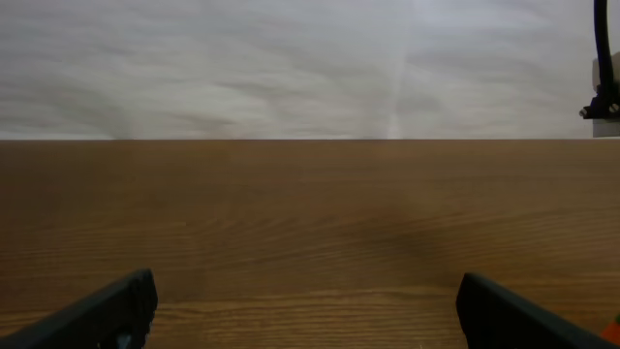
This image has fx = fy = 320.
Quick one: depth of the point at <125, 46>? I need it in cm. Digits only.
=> 53.3
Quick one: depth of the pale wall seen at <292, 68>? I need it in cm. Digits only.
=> 58.0
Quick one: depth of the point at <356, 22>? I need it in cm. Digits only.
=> 55.2
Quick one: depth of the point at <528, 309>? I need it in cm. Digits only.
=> 7.0
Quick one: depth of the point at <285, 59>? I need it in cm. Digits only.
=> 57.1
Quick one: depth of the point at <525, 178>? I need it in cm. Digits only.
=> 54.3
